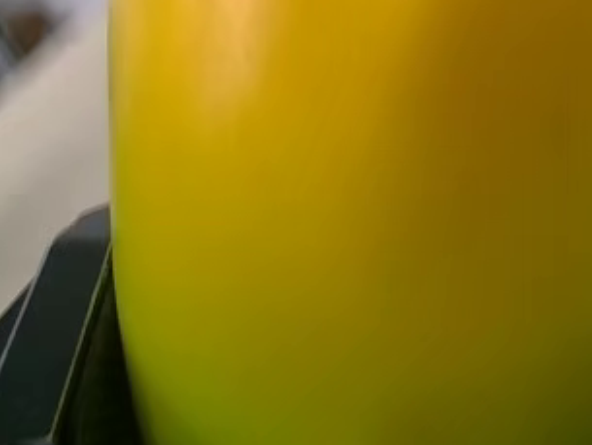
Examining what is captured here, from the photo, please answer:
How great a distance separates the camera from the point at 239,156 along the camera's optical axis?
0.053 m

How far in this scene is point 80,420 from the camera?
59 millimetres

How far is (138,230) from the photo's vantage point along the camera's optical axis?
5.7cm

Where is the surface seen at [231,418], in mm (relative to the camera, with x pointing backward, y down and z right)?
(-58, 14, -5)

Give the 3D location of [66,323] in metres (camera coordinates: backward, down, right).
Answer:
(-0.063, 0.008, -0.019)

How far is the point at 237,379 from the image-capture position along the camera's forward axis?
0.186ft

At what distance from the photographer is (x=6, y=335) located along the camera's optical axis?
64 mm

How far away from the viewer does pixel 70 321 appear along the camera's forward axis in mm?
63

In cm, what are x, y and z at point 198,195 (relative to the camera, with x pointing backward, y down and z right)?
(-5.4, -0.2, -0.7)

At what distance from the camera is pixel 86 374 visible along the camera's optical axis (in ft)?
0.197

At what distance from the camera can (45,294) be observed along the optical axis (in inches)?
2.64

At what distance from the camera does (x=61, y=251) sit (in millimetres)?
73
